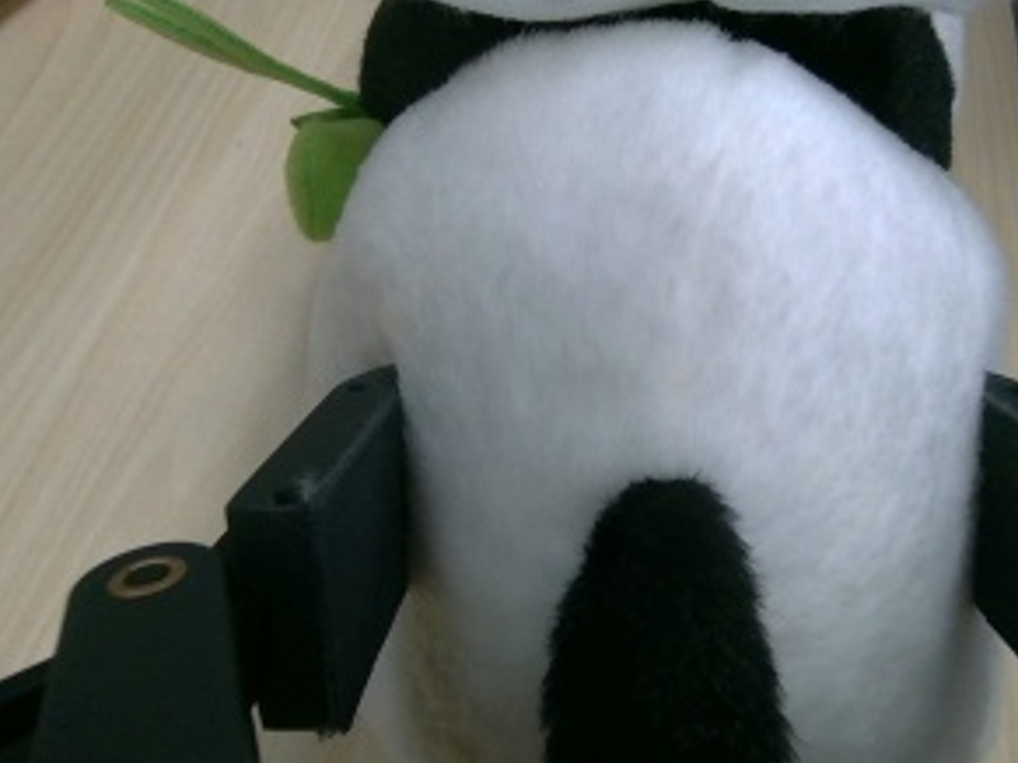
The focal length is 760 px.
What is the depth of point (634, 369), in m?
0.072
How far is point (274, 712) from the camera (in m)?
0.070
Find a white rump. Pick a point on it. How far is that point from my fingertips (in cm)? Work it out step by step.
Where the fingertips would meet: pixel (677, 404), depth: about 11.2 cm
White rump: pixel (673, 292), depth: about 7.3 cm
Forward = object depth - fingertip depth = 7.3 - 11.2 = -3.9 cm
Right of the fingertips: about -0.4 cm
Down from the fingertips: about -1.3 cm
Total distance = sqrt(forward^2 + right^2 + down^2) = sqrt((-3.9)^2 + (-0.4)^2 + (-1.3)^2) = 4.1 cm
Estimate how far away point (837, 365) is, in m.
0.073
